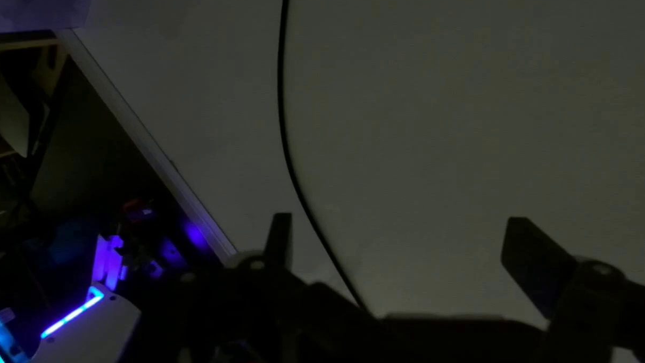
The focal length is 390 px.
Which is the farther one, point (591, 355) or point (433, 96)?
point (433, 96)

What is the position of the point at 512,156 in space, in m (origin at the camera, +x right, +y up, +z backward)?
(0.111, 0.015, -0.226)

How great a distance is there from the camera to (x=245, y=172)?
0.339 metres

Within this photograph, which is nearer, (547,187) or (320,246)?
(547,187)

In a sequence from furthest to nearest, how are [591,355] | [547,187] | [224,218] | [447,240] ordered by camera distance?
[224,218] > [447,240] > [547,187] > [591,355]

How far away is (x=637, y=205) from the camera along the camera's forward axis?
20.4 centimetres

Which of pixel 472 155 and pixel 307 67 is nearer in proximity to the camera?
pixel 472 155

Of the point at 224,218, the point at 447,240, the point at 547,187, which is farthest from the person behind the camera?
the point at 224,218

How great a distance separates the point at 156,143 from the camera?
1.268 ft

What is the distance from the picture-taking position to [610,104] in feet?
0.635

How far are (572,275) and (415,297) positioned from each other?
0.195 metres

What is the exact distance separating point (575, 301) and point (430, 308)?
0.215 metres

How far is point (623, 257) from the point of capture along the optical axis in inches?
8.51

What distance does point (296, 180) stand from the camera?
0.314 meters

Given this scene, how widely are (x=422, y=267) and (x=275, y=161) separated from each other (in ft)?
0.462

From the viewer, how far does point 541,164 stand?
21.9cm

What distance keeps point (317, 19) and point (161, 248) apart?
0.330 meters

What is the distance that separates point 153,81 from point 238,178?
117mm

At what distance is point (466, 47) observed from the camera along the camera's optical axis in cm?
21.7

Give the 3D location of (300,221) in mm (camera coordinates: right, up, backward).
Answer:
(-18, -33, -329)

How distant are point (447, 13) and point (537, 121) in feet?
0.255

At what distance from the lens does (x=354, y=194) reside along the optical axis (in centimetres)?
29.1

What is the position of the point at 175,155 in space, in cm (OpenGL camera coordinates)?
(-14.0, 2.5, -37.8)
